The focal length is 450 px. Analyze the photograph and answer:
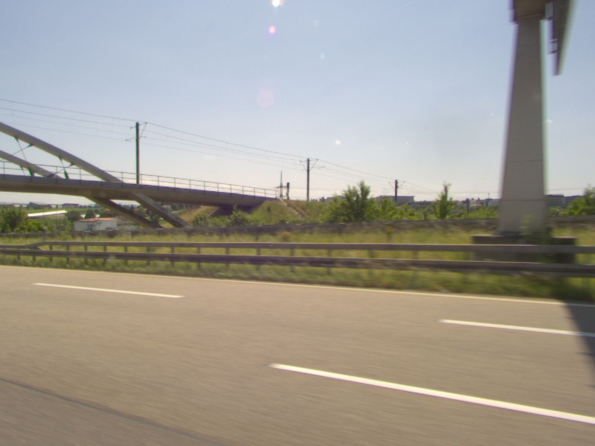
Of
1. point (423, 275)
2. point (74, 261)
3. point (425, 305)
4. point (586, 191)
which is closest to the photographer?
point (425, 305)

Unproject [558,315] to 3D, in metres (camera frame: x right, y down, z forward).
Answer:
(4.92, 1.70, 9.13)

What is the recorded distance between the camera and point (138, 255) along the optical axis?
58.7 feet

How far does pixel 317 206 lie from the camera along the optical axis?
6926 cm

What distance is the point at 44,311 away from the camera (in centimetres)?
836

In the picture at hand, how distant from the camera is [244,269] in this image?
1580 cm

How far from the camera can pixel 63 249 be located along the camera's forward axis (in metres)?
23.6

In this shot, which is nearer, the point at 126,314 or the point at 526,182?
the point at 126,314

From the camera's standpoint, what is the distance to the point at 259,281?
14.5 metres

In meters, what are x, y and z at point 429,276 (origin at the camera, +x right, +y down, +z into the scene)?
(3.69, 1.46, 13.24)

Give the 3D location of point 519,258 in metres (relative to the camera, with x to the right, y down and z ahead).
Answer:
(6.29, 0.99, 13.66)

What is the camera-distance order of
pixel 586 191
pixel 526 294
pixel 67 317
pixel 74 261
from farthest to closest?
pixel 586 191, pixel 74 261, pixel 526 294, pixel 67 317

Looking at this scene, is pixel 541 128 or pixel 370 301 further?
pixel 541 128

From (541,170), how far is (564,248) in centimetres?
294

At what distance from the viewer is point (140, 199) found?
47798 millimetres

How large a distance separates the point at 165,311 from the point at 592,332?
7.28 meters

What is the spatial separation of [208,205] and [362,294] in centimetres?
5356

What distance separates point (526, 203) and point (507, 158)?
4.47 feet

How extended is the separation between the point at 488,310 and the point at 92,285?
10474 millimetres

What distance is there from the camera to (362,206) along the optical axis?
3700 centimetres

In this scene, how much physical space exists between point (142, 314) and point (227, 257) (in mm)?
7764

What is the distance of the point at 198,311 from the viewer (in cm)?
870

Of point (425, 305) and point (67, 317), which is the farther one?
point (425, 305)
